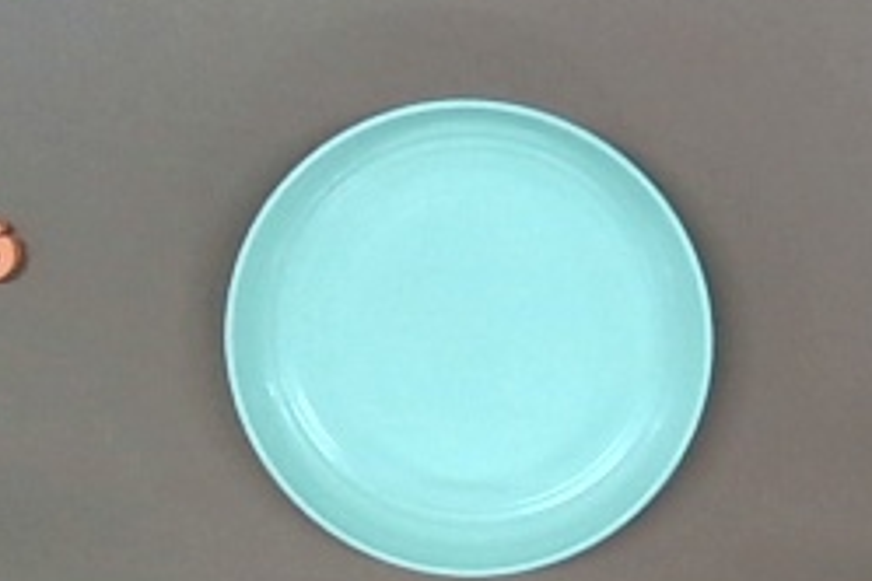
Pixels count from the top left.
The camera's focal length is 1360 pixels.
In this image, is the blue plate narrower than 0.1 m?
Nope.
